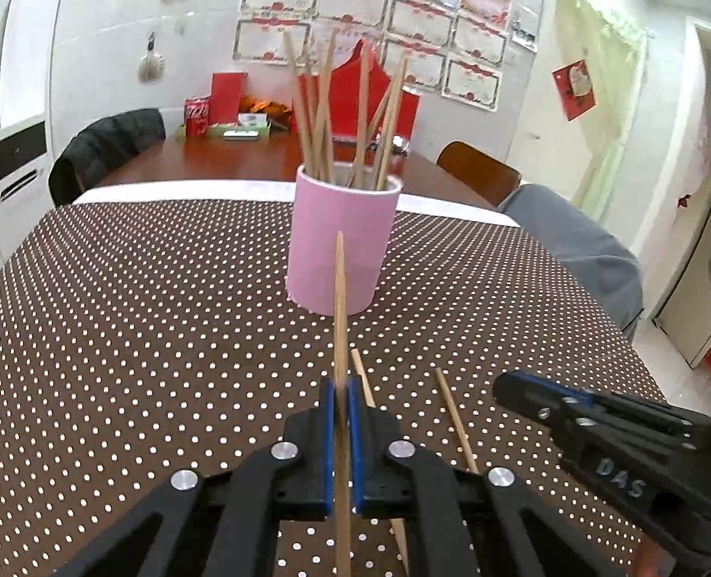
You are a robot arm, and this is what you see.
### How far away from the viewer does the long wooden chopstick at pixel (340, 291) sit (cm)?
The distance between the lens and the long wooden chopstick at pixel (340, 291) is 16.7cm.

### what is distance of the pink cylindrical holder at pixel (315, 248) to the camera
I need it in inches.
Looking through the camera, the pink cylindrical holder at pixel (315, 248) is about 9.4in away.

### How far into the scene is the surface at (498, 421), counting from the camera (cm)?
The surface at (498, 421) sits 20.9cm from the camera.

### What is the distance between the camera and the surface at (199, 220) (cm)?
From the viewpoint of this photo, the surface at (199, 220) is 36.0cm away.

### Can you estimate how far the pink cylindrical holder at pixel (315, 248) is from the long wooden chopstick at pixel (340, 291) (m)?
The actual distance between the long wooden chopstick at pixel (340, 291) and the pink cylindrical holder at pixel (315, 248) is close to 0.080m.

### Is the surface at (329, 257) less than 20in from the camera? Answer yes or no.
yes

